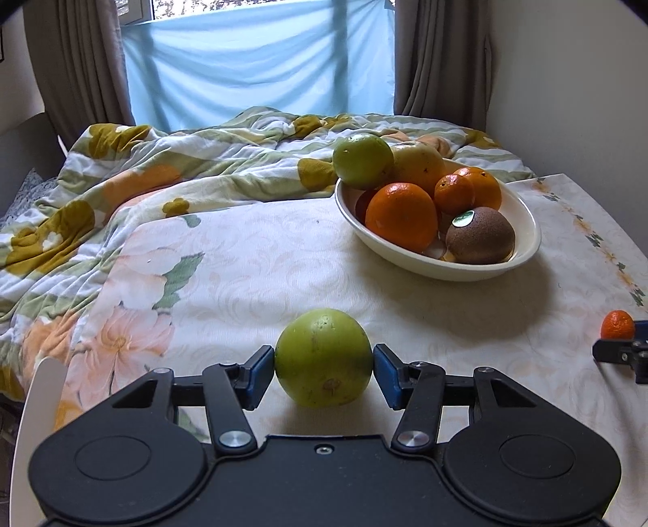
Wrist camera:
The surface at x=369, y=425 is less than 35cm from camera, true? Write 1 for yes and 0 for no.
1
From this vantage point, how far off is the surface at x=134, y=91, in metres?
1.006m
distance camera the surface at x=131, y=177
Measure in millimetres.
655mm
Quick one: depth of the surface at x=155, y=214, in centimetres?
58.3cm
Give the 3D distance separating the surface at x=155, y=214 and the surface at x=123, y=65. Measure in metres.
0.964m
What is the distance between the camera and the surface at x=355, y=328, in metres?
0.136m
